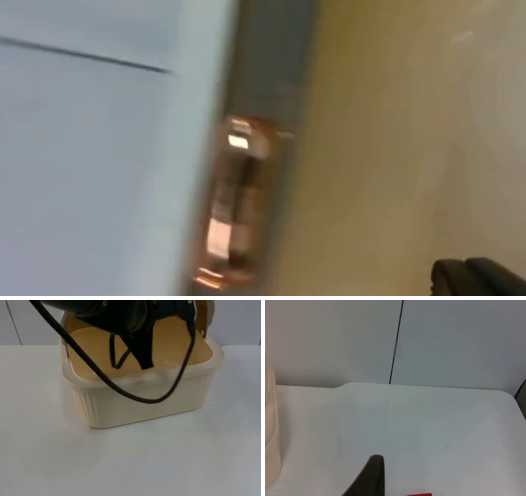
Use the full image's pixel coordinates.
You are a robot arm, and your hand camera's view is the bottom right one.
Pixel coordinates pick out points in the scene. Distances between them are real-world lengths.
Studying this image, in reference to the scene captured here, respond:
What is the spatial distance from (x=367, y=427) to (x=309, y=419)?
0.467 feet

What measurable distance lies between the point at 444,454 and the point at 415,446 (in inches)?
2.77

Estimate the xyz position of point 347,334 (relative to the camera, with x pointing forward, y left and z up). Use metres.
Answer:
(0.606, 0.116, 0.172)

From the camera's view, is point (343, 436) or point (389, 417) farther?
point (389, 417)

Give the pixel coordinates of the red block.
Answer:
[420,495]

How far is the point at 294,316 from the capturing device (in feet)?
1.85

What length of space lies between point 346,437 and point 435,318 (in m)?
0.35

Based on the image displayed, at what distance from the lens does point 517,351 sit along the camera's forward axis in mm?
683

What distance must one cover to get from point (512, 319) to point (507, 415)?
269 mm

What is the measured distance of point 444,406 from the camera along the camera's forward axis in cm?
71.4

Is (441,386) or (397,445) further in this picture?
(441,386)

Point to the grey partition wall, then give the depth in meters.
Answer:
(448, 341), 0.640 meters

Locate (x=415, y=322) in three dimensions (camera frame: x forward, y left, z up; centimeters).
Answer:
(59.2, -4.9, 19.7)

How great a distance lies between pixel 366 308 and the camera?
1.831 ft

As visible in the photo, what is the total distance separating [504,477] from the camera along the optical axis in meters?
0.58

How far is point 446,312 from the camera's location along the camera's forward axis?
0.58 meters

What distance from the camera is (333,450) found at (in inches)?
22.19

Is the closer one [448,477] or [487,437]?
[448,477]

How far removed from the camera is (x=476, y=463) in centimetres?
59.4
